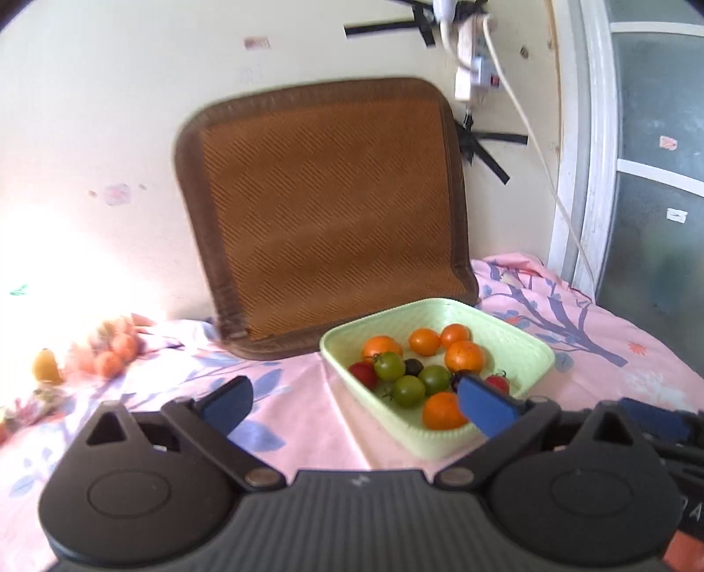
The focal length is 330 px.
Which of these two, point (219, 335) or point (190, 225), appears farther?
point (219, 335)

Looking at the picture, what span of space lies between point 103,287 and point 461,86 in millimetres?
579

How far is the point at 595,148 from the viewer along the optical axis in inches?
17.49

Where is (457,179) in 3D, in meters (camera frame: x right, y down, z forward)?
(0.144, -0.179, 0.441)

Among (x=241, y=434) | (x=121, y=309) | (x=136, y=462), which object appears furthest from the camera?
(x=121, y=309)

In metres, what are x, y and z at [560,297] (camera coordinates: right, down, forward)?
(0.330, -0.008, 0.465)

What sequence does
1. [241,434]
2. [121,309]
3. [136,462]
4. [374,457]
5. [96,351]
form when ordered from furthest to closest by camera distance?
[121,309] → [96,351] → [241,434] → [374,457] → [136,462]

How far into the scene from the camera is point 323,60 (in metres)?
0.333

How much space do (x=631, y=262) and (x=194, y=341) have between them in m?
0.716

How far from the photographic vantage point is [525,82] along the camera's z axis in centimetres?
42.8

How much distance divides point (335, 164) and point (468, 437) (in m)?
0.338

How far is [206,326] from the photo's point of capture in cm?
39.3

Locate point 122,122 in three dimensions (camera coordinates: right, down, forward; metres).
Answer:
(-0.294, -0.222, 0.280)

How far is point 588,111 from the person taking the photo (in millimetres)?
430

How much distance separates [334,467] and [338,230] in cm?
29.1

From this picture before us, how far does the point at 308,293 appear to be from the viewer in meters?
0.443

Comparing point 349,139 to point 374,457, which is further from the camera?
point 349,139

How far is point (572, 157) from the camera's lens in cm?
48.5

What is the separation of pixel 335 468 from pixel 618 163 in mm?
622

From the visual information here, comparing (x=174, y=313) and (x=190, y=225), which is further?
(x=174, y=313)

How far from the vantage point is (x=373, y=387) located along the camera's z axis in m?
0.290

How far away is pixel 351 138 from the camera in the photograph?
37.5cm

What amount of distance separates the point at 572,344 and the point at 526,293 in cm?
13.4
